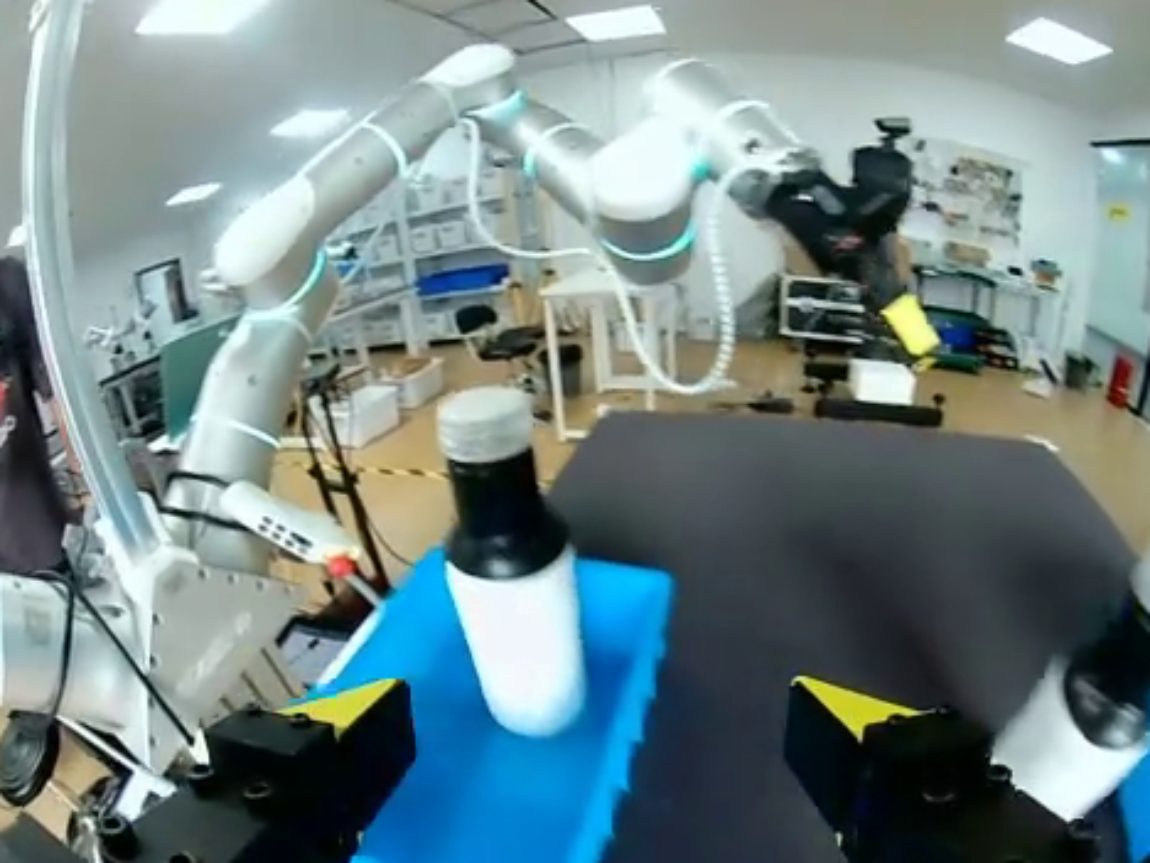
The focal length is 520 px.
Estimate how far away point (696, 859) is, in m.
0.222
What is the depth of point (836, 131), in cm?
303.7
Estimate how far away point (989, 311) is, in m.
3.267
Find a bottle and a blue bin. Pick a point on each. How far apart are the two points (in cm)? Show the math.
Bottle: at (507, 551), depth ≈ 22.1 cm
Blue bin: at (485, 847), depth ≈ 22.5 cm
Offset across the image ≈ 16.2 cm
Depth offset = 22.5 - 22.1 = 0.4 cm
Total distance = √(offset across the image² + depth offset²) = √(16.2² + 0.4²) = 16.2 cm
